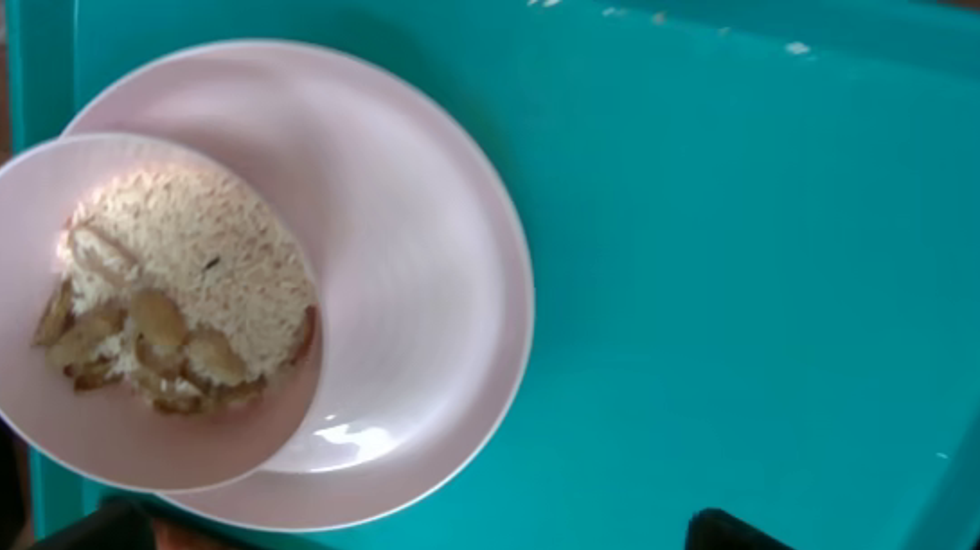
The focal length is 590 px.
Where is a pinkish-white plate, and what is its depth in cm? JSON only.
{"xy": [373, 173], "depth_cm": 21.3}
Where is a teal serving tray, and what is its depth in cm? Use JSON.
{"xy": [736, 142], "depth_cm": 21.7}
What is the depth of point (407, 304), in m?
0.231
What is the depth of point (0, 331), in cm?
19.8
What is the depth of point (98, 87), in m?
0.207
